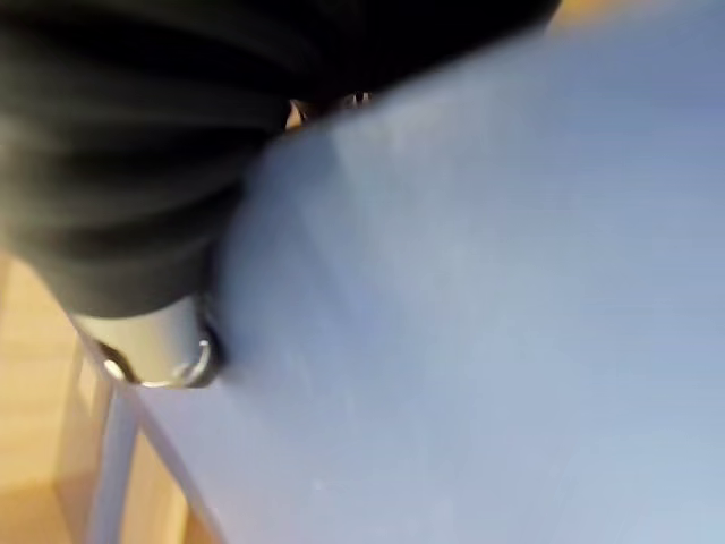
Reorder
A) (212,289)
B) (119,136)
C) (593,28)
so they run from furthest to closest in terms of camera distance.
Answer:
(212,289)
(119,136)
(593,28)

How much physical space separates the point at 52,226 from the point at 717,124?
0.300ft

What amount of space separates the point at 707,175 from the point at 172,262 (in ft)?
0.263

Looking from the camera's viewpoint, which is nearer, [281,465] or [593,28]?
[593,28]

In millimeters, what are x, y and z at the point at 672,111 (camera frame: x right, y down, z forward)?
(31, -17, 33)

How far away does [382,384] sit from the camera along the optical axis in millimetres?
67

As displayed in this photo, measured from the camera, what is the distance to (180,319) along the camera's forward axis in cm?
8.2

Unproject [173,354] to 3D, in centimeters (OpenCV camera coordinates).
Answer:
(-4.5, 1.7, 8.8)

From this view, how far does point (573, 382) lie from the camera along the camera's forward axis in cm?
4.8

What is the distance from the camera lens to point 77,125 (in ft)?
0.163

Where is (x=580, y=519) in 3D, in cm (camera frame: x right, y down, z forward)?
(3.7, 3.8, 5.6)

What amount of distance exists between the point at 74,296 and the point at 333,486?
0.078m

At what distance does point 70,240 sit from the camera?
63mm

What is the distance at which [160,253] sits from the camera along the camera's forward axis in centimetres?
6.7

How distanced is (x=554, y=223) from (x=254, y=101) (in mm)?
50

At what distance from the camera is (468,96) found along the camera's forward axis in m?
0.040

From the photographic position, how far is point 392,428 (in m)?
0.070

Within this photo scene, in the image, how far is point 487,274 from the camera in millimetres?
49

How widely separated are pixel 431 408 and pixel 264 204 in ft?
0.160

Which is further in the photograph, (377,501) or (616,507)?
(377,501)

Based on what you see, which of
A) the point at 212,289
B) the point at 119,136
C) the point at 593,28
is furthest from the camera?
the point at 212,289

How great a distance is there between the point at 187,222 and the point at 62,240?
2.2cm

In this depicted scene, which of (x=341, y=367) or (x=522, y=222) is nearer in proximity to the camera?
(x=522, y=222)
